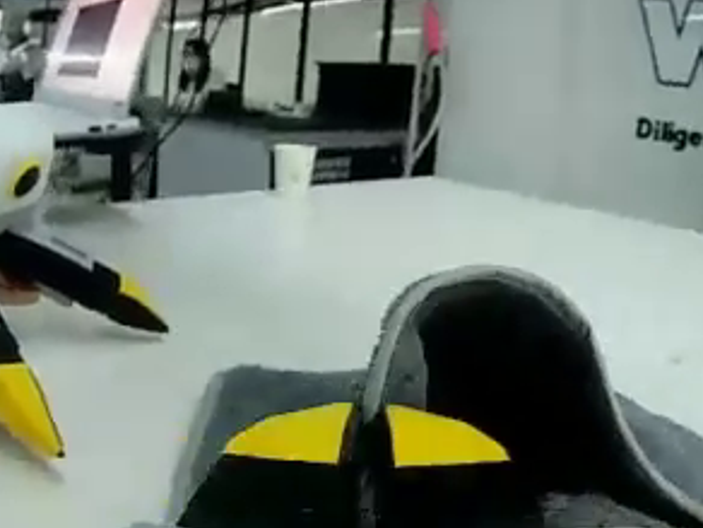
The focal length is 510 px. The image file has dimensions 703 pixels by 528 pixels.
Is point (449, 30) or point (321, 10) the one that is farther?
point (321, 10)

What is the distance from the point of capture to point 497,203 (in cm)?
98.7

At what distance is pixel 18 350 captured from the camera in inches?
8.37

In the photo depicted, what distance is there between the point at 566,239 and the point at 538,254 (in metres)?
0.124

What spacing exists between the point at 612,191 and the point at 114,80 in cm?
249.6

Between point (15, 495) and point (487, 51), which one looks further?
point (487, 51)

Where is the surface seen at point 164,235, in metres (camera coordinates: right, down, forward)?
(-0.228, -0.030, 0.597)

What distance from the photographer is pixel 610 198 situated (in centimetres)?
242.9

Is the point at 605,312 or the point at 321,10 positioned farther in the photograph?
the point at 321,10

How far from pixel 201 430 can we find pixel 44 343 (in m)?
0.169

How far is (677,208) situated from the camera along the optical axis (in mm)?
2190

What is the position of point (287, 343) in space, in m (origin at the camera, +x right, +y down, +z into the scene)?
(-0.047, 0.061, 0.381)

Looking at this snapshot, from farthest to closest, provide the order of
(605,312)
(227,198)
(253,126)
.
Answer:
(253,126) → (227,198) → (605,312)

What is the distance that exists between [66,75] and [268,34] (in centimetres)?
454.6

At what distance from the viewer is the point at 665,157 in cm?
218.2

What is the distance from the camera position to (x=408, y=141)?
2.872 metres

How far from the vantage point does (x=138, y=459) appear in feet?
0.770

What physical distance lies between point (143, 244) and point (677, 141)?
8.179 ft

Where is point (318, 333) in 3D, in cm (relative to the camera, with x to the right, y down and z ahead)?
(-2.5, 5.5, 40.0)

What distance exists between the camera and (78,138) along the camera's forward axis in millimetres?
508

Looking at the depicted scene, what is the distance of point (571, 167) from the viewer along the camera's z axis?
252.3 cm

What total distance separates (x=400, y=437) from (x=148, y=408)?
0.226m

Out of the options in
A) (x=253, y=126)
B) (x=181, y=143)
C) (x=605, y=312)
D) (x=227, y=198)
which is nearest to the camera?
(x=605, y=312)
